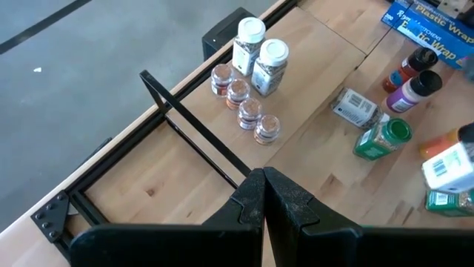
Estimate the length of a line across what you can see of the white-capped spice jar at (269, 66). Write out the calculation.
Actual span ≈ 5.0 cm
Opposite edges: (256, 62), (284, 72)
Span in pixels = sqrt((284 - 256)^2 + (72 - 62)^2) = 30 px
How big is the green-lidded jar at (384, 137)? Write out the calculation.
Actual span ≈ 11.2 cm
Opposite edges: (355, 154), (408, 125)
Span in pixels = sqrt((408 - 355)^2 + (154 - 125)^2) = 60 px
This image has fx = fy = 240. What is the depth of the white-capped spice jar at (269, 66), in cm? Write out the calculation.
Distance from the camera = focal length * actual span / span in pixels = 240 * 5.0 / 30 = 40.0 cm
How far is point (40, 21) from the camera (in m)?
1.65
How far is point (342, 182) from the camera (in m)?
0.47
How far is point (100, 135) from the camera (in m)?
1.36
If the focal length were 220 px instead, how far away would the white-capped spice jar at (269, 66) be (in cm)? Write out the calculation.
Distance from the camera = focal length * actual span / span in pixels = 220 * 5.0 / 30 = 36.7 cm
